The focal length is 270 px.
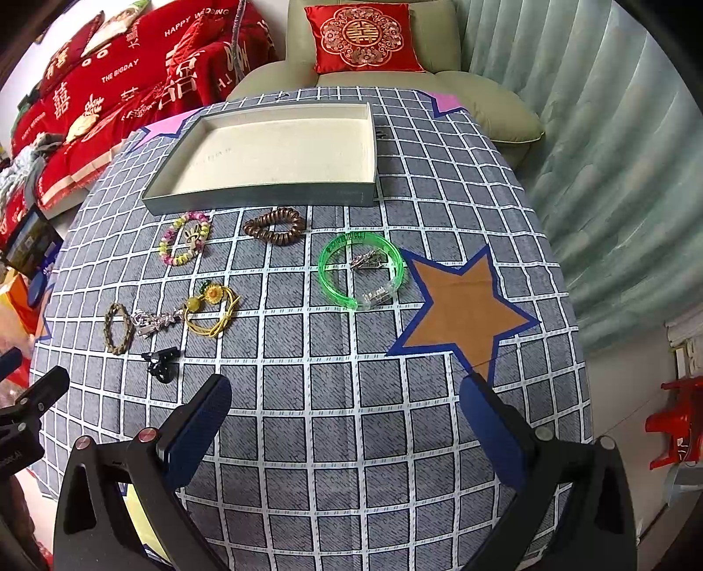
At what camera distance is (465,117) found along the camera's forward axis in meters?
0.39

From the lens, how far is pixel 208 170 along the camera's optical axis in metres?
0.31

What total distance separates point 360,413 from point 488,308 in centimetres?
15.4

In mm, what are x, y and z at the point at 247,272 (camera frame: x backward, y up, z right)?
(-248, 27, -93)

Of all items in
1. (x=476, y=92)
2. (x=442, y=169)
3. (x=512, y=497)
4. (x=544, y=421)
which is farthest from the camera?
(x=476, y=92)

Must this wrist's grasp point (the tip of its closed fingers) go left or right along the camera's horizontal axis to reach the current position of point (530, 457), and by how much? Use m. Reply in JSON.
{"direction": "right", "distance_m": 0.053}

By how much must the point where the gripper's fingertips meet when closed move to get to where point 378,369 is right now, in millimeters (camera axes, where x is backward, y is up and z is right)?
(-84, -19, 27)

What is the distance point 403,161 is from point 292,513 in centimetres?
40.4

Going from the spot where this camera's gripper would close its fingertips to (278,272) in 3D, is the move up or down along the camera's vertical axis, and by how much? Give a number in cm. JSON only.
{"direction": "up", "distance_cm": 6.3}

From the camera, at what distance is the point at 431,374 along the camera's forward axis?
0.21 metres

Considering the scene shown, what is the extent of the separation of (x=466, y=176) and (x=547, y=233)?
627mm

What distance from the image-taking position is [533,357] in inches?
8.44

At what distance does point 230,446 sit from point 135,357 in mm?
138

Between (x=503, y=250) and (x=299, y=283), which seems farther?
(x=503, y=250)

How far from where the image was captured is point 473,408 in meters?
0.09

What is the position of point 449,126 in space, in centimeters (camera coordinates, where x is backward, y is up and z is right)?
(-37.4, 30.2, 18.3)

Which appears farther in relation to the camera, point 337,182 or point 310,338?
point 337,182

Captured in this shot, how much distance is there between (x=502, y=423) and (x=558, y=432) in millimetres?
218

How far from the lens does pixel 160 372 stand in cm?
19.7

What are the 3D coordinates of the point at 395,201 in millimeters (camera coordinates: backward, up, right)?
(-286, 111, 57)

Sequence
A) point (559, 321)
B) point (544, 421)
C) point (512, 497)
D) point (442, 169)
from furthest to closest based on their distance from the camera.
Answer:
point (442, 169) → point (559, 321) → point (544, 421) → point (512, 497)

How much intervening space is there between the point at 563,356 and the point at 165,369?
0.40 m

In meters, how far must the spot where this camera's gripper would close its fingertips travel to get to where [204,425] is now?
0.07

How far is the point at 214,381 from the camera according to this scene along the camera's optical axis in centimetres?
9.6

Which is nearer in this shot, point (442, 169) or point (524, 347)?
point (524, 347)

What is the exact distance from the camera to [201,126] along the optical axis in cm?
34.7

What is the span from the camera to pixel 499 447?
69mm
